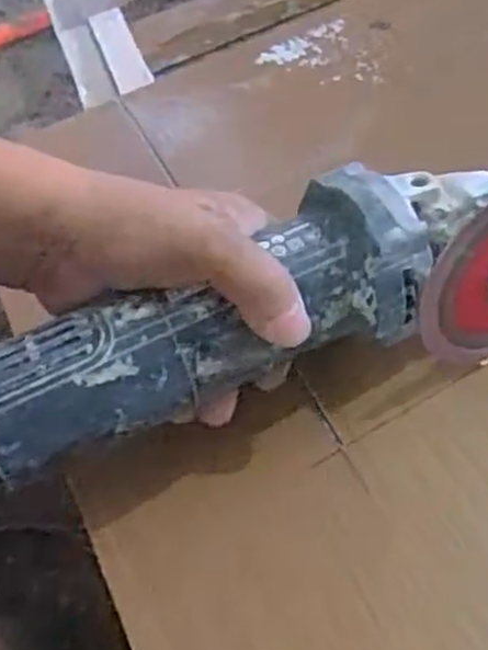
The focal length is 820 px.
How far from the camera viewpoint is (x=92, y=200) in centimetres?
33.3

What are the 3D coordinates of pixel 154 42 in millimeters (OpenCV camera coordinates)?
(-83, -258, 730)

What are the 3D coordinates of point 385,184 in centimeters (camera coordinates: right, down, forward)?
(6.3, -6.3, 35.5)

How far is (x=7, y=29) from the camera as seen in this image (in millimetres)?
788

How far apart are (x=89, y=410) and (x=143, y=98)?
0.276 meters

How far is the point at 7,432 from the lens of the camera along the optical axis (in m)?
0.324

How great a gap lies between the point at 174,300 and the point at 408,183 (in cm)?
11.5

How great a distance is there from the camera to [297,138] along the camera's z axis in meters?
0.508

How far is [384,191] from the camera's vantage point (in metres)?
0.354

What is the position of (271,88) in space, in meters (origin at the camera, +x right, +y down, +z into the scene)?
(0.017, -0.157, 0.526)

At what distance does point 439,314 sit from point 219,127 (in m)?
0.232

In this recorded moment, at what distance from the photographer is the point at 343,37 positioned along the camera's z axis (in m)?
0.533

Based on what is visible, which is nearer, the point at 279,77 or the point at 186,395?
the point at 186,395

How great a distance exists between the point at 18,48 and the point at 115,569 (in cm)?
57.9

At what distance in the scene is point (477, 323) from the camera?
1.196 ft

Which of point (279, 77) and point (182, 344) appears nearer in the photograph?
point (182, 344)

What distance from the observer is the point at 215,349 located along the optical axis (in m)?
0.340

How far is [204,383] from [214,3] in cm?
51.6

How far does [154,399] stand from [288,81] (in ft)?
0.905

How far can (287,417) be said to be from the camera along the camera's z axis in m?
0.393
